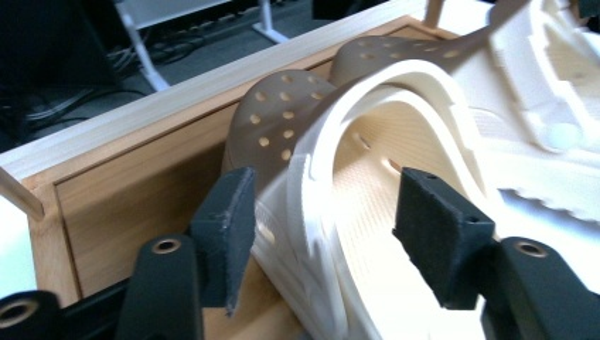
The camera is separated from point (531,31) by 0.18 metres.
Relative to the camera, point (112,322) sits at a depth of 0.06 metres.
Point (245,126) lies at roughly 0.20 metres from the camera.
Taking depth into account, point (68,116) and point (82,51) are 0.51 metres apart.
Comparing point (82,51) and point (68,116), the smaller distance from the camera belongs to point (82,51).
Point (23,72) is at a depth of 1.67 metres.
